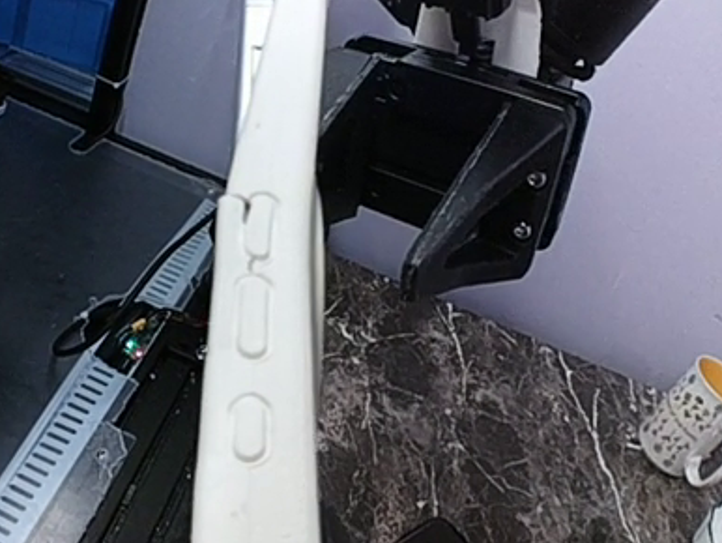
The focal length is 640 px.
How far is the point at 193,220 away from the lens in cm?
69.3

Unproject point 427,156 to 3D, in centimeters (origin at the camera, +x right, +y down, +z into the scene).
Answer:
(2.6, -4.4, 24.7)

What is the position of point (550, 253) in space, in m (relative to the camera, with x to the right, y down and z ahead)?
(0.239, -0.019, 0.786)

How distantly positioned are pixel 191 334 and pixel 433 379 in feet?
0.818

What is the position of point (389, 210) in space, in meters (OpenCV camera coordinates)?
(0.012, -0.024, 0.260)

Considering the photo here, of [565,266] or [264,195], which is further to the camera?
[565,266]

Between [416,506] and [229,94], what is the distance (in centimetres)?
50.0

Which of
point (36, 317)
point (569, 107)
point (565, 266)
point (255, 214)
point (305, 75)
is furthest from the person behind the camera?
point (565, 266)

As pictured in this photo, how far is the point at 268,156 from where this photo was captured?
3.51 inches

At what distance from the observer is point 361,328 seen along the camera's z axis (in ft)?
2.197

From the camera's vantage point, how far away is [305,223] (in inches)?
3.20

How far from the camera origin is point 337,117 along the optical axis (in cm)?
21.1

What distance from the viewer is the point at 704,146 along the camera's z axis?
27.50 inches

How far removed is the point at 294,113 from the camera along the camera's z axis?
98mm

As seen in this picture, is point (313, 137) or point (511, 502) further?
point (511, 502)

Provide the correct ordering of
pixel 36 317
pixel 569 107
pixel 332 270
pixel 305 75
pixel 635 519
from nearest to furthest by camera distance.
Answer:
pixel 305 75 → pixel 569 107 → pixel 36 317 → pixel 635 519 → pixel 332 270

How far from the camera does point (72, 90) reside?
2.558 ft

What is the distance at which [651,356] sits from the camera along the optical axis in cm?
85.6

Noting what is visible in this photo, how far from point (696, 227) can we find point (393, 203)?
652mm

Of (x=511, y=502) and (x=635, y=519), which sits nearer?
(x=511, y=502)

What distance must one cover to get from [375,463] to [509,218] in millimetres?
361

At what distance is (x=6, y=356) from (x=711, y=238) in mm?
806

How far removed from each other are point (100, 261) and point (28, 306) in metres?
0.098
